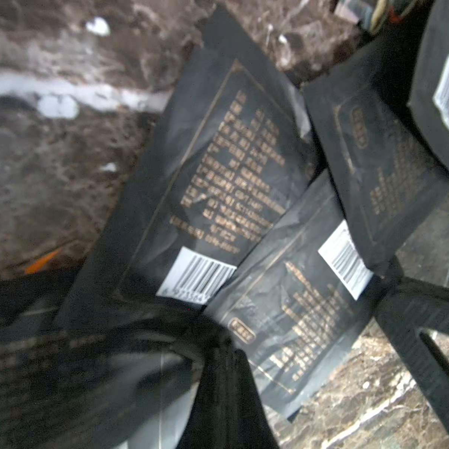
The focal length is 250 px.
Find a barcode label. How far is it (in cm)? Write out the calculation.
Pixel: (198, 275)
Opposite edges: (188, 301), (205, 256)
Size in the image = sqrt((205 - 188)^2 + (301 - 256)^2) = 48 px
True size ≈ 1.5 cm
Distance from the camera = focal length * true size / size in the image = 250 * 1.5 / 48 = 7.8 cm
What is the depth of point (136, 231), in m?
0.07
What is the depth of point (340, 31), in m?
0.09
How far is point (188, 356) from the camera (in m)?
0.09
